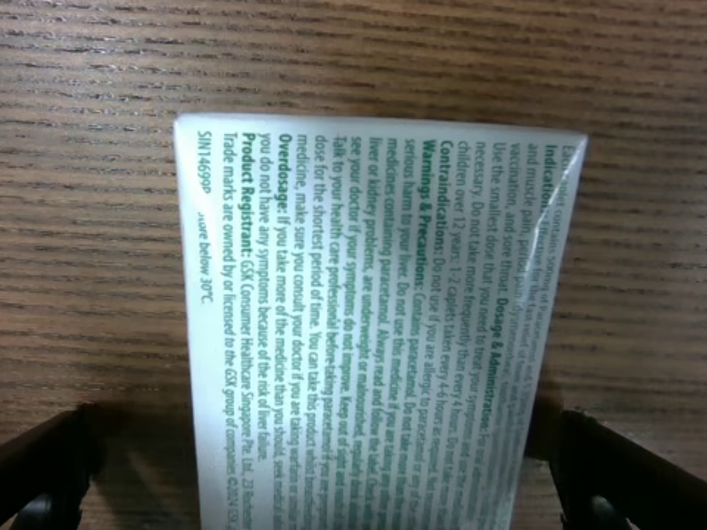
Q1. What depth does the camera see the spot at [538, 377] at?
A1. It's roughly 9.9 cm from the lens.

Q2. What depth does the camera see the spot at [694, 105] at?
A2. It's roughly 8.8 cm from the lens.

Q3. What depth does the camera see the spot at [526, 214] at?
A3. It's roughly 8.8 cm from the lens.

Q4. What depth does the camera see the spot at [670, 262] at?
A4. It's roughly 9.5 cm from the lens.

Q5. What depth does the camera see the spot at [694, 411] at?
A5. It's roughly 10.4 cm from the lens.

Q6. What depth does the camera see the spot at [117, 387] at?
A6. It's roughly 9.7 cm from the lens.

